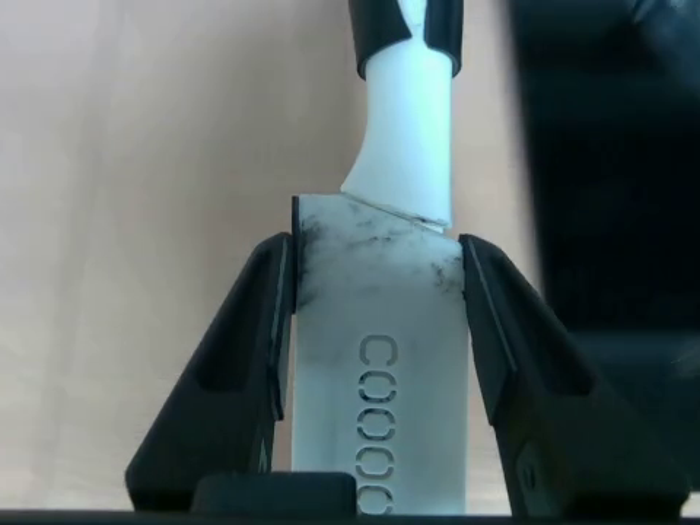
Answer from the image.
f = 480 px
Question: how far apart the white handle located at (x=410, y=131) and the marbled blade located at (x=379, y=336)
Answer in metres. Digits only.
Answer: 0.053

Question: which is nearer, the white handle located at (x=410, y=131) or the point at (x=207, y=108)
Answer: white handle located at (x=410, y=131)

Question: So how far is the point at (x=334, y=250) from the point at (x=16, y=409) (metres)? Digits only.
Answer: 0.161

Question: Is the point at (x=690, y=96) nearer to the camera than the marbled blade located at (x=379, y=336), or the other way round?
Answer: marbled blade located at (x=379, y=336)

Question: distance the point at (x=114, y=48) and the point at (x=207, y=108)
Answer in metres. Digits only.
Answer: 0.063

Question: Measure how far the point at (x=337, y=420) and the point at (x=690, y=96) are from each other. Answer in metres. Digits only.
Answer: 0.242

